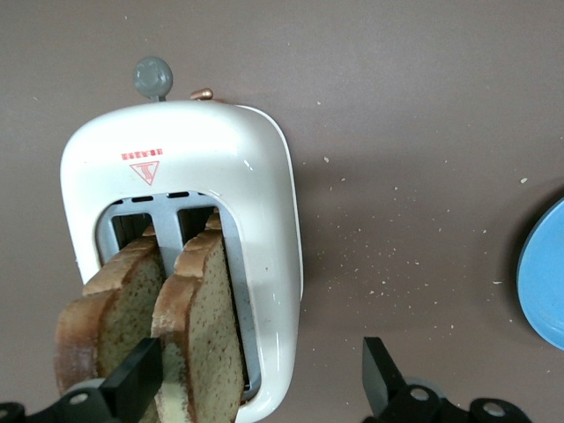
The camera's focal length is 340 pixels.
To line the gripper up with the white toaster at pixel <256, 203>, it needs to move 0.6 centimeters left.
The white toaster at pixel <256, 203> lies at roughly 19.6 centimeters from the camera.
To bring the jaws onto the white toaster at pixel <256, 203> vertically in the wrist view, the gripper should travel 6.6 centimeters up.
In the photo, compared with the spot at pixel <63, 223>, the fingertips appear lower.
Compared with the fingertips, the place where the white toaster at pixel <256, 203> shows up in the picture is higher.
